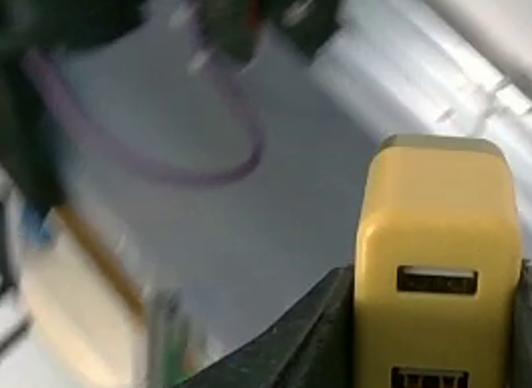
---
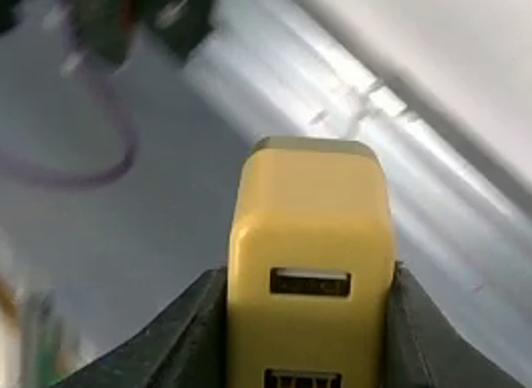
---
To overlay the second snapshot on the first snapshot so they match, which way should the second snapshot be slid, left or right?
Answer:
right
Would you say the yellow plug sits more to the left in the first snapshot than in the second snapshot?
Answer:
no
